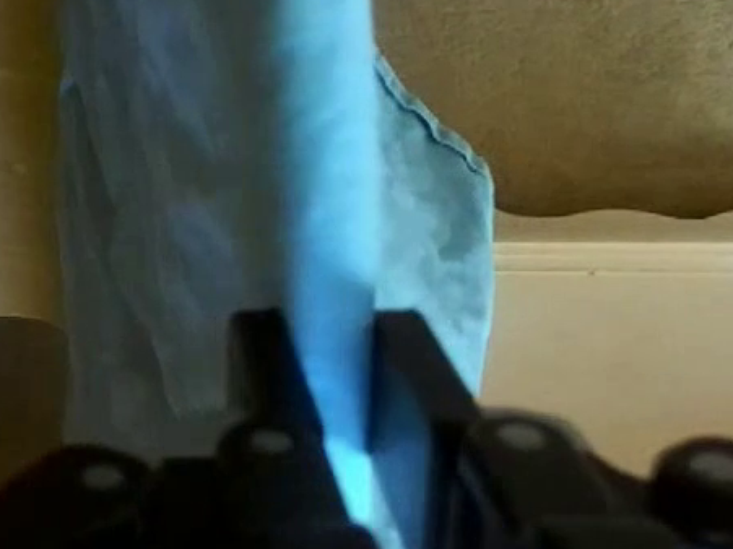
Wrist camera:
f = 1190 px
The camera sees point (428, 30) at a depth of 97 cm.
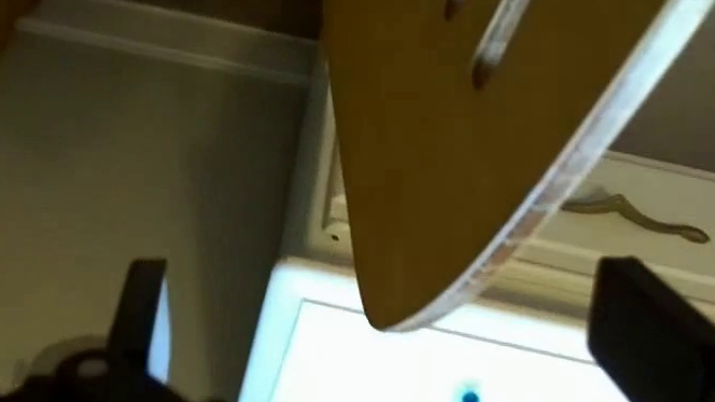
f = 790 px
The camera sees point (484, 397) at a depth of 57 cm.
